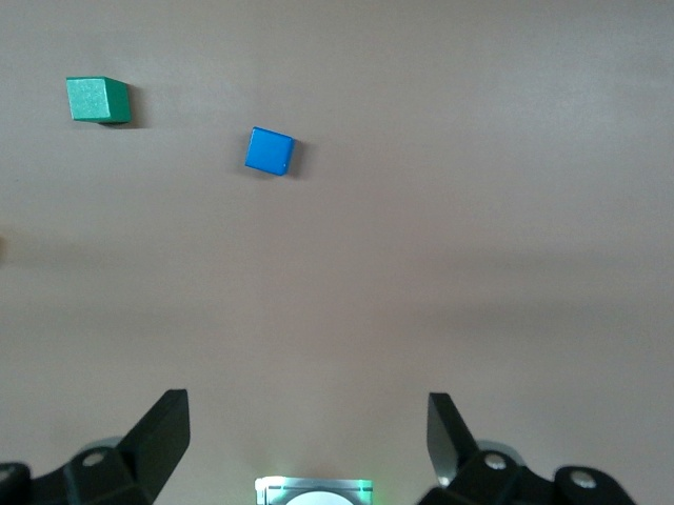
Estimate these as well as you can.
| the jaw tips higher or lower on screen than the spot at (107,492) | higher |
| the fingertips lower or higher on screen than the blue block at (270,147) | lower |
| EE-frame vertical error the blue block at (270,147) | up 15.1 cm |
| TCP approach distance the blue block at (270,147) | 36.2 cm |
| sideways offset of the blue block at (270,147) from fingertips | left 7.2 cm |
